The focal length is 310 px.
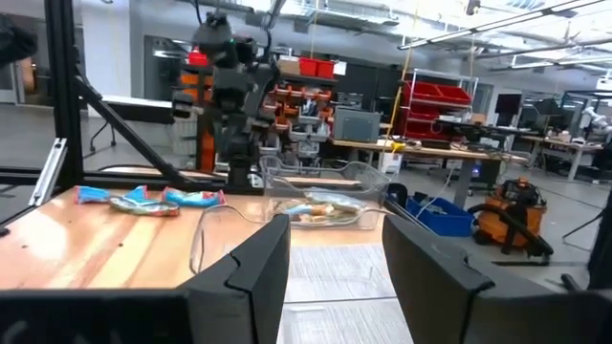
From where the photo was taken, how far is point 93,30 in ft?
14.365

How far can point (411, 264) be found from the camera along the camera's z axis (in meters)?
0.083

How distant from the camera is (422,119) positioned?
362.4cm

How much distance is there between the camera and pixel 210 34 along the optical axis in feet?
1.713

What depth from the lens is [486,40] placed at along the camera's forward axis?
4.863 m

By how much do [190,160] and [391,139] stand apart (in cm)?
169.3

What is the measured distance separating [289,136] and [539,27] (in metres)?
4.694

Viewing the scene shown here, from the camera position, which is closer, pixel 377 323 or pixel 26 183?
pixel 377 323

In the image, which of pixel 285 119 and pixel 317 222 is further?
pixel 285 119

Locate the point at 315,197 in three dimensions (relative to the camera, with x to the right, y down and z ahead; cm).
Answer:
(1.5, 4.9, 63.6)

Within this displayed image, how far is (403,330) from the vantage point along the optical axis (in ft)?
1.175

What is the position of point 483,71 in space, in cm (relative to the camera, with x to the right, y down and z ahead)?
(291.5, -169.7, 510.3)

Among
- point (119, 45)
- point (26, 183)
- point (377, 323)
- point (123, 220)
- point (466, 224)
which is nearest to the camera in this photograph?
point (377, 323)

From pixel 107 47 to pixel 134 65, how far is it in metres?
0.414

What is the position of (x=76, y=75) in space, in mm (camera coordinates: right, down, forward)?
(-457, -195, 607)

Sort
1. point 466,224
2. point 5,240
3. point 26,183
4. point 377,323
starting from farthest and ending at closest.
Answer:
point 466,224, point 26,183, point 5,240, point 377,323

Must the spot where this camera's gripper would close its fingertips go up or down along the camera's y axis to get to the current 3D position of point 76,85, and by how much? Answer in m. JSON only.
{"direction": "up", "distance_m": 0.193}

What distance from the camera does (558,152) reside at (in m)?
5.093

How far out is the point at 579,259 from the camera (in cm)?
252.2

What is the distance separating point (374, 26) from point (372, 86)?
136.0cm

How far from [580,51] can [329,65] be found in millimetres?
5207

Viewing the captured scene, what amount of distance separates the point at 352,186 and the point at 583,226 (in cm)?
358.0

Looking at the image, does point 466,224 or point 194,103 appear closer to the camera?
point 194,103

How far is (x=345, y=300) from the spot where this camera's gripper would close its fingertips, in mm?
328

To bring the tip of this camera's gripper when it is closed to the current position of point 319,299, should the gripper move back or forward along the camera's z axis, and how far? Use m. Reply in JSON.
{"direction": "forward", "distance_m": 0.287}

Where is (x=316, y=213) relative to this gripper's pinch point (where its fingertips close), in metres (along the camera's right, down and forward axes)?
(0.006, 0.061, 0.503)

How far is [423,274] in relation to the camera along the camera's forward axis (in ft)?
0.252
